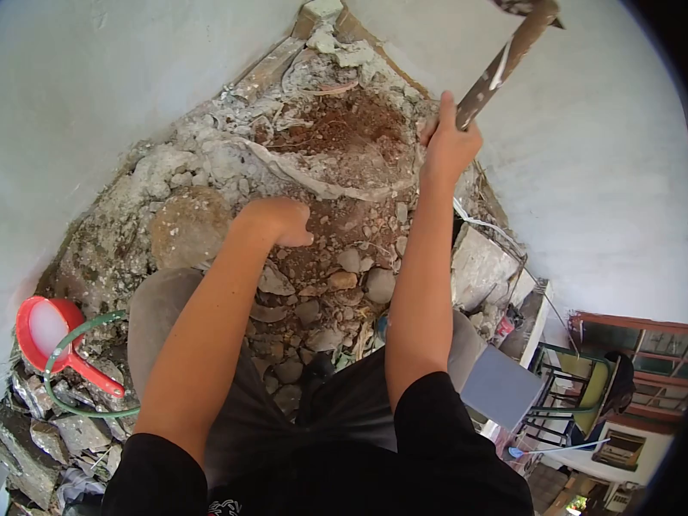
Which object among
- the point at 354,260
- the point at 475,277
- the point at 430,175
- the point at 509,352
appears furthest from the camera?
the point at 509,352

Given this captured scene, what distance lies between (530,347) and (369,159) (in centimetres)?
97.7

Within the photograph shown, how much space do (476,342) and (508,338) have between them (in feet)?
2.46

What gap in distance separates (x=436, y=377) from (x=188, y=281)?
12.37 inches

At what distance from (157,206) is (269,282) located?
30.9 cm

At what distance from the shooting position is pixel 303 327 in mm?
647

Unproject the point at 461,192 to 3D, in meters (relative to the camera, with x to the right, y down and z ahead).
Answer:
(0.334, -0.182, 0.676)

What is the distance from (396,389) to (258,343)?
1.328 ft

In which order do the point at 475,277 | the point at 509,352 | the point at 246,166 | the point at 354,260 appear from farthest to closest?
the point at 509,352 → the point at 475,277 → the point at 354,260 → the point at 246,166

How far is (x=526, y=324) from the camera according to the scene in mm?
912

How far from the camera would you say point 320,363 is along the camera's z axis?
2.204 ft

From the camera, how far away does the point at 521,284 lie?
88.3 cm

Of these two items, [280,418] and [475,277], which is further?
[475,277]

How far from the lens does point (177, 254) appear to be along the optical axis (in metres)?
0.43

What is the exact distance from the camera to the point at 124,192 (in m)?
0.42

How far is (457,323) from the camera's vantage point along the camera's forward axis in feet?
1.21

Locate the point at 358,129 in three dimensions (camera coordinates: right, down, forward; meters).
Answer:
(0.049, -0.350, 0.664)

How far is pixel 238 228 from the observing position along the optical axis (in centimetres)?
25.3

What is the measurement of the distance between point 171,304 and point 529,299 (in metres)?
1.26

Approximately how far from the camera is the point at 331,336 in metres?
0.68

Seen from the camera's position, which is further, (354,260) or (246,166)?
(354,260)

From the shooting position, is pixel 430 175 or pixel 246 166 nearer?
pixel 430 175

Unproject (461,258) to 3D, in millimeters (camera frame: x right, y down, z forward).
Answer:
(356, 0, 740)
